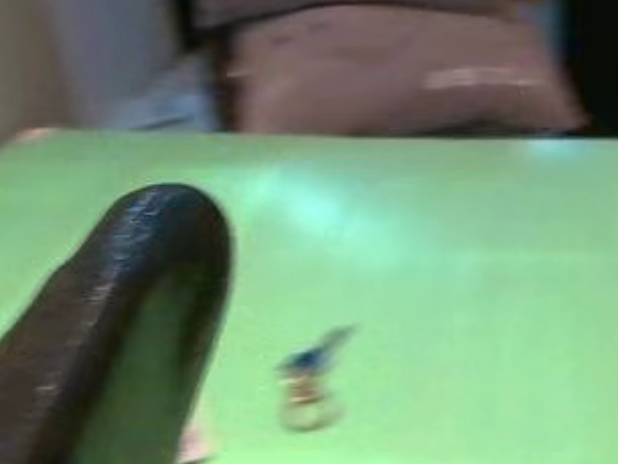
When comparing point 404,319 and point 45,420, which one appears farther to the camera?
point 404,319

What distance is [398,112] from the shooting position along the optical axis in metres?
0.90

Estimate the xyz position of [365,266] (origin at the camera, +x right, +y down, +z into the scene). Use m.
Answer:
(0.037, 0.021, 0.518)

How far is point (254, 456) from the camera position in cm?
39.2

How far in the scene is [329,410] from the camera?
16.19 inches

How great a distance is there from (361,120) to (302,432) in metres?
0.55

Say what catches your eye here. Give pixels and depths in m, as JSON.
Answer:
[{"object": "keys", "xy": [306, 388], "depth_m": 0.426}]

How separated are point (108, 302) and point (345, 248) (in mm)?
467

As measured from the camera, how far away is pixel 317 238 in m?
0.56

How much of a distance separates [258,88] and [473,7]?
0.902 ft

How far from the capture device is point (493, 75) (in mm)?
904

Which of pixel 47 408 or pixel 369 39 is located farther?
pixel 369 39

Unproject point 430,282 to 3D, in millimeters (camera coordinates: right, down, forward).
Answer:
(74, 30, 492)

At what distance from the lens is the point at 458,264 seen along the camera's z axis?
50.4cm

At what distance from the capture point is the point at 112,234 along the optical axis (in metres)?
0.09

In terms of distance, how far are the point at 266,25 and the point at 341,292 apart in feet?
1.86

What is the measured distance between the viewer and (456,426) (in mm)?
389

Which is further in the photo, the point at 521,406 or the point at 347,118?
the point at 347,118
